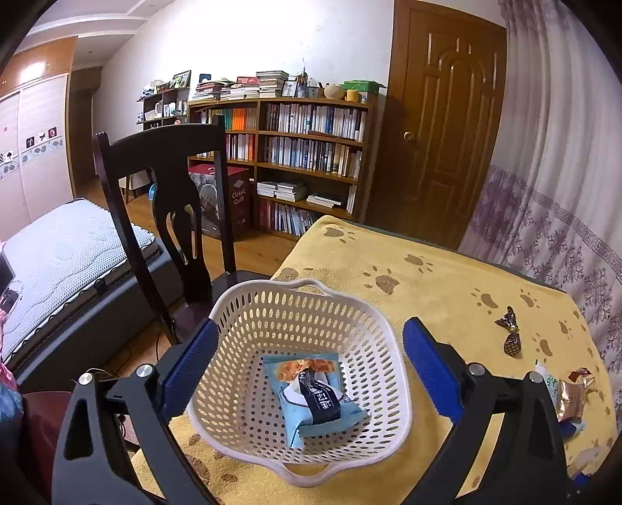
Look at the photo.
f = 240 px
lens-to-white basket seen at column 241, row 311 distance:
8.6 inches.
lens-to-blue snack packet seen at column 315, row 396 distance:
6.6 inches.
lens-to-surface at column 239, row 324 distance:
8.6 inches.
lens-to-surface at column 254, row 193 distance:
72.1 inches.
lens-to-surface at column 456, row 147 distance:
51.1 inches.
